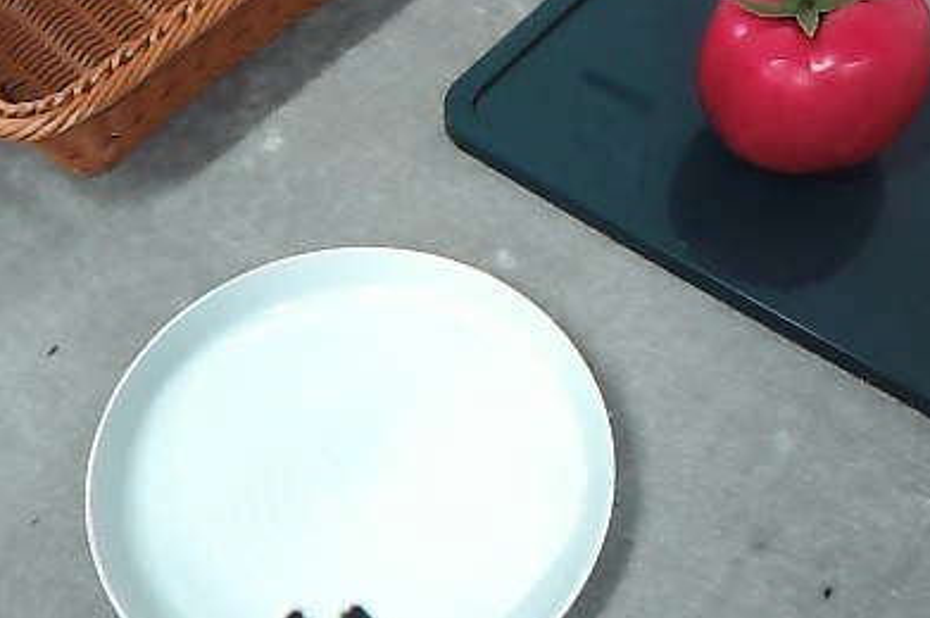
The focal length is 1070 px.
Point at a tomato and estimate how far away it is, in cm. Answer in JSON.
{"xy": [817, 55], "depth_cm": 37.6}
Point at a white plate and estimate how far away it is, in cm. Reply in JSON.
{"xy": [367, 426], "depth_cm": 39.7}
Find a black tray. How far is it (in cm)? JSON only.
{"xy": [912, 265], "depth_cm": 39.7}
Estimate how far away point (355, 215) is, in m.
0.455
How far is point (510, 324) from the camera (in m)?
0.402
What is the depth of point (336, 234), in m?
0.451
